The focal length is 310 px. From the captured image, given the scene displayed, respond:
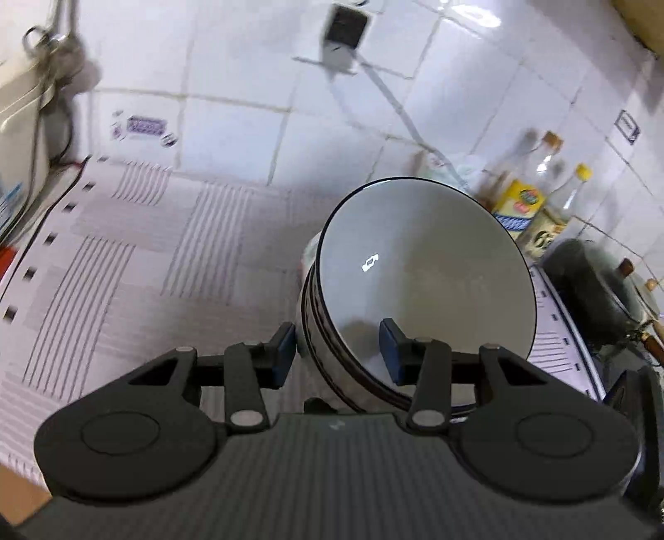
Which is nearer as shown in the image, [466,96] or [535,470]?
[535,470]

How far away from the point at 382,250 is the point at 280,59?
315 millimetres

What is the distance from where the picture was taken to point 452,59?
1.126 feet

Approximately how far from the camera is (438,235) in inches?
6.61

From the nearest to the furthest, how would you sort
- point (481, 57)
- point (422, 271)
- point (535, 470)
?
point (535, 470), point (422, 271), point (481, 57)

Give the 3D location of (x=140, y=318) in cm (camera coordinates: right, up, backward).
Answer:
(-18.8, -5.9, -25.4)

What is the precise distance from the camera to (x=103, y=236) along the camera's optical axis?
29.6cm

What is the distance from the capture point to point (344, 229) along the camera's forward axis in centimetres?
15.2

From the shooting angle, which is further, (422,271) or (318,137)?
(318,137)

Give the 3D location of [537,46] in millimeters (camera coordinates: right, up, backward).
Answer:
(311, 324, -315)

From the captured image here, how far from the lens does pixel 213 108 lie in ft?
1.21

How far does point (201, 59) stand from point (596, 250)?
858 mm

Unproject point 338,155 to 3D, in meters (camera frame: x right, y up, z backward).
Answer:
(0.005, 0.151, -0.445)

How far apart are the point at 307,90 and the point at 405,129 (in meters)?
0.15

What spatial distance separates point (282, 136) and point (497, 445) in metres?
0.44

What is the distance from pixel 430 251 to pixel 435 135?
1.089ft

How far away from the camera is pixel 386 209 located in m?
0.16

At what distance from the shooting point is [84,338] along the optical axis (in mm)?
213

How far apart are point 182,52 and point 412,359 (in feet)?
1.40

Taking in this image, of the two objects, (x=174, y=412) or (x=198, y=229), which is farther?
(x=198, y=229)

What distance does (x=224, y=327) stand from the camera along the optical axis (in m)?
0.28

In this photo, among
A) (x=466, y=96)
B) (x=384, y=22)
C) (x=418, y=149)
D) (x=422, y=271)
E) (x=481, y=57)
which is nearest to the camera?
(x=422, y=271)

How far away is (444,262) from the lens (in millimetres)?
171
